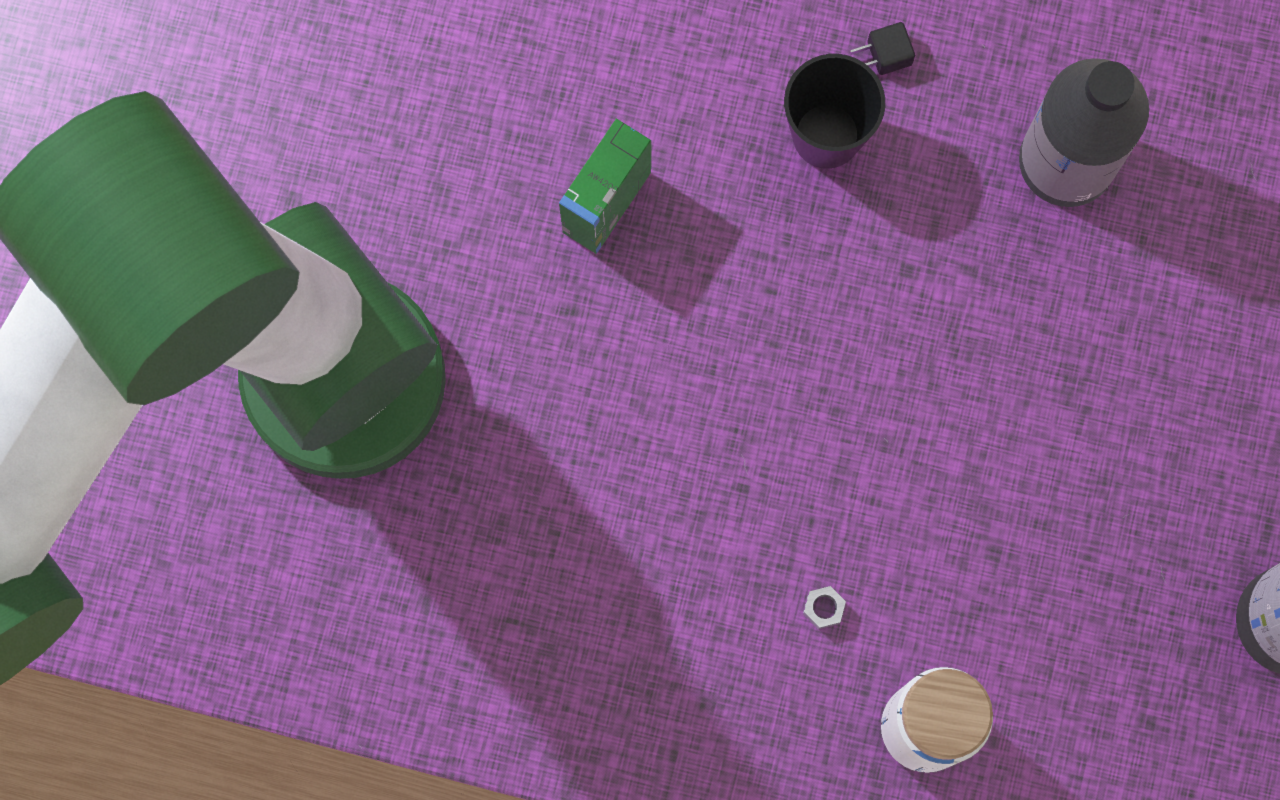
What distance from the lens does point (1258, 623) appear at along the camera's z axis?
173.7cm

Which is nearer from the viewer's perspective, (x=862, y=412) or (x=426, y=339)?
(x=426, y=339)

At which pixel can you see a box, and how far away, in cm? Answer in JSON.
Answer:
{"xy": [606, 186], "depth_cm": 177.3}

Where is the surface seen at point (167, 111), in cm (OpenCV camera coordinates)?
(-24.1, -14.7, 132.5)

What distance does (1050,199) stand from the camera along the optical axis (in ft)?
6.061

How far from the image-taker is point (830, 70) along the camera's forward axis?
71.31 inches

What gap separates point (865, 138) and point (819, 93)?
7.9 cm

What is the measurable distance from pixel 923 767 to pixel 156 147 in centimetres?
71.5

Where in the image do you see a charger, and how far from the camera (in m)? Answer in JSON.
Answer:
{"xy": [889, 48], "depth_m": 1.853}

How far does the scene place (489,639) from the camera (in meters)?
1.799

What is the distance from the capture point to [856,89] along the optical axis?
1825mm

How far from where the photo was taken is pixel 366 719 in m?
1.788

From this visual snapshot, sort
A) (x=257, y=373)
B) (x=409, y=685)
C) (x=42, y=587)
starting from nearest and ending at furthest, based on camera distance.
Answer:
(x=42, y=587) → (x=257, y=373) → (x=409, y=685)

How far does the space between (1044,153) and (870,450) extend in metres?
0.238

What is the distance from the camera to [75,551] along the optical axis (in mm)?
1811

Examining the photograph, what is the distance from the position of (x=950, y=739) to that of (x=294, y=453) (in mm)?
490

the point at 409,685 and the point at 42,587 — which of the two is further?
the point at 409,685

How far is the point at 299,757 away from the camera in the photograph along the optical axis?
2.676 meters

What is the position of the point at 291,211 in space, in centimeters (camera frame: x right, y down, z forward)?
(-21.8, -11.8, 163.2)
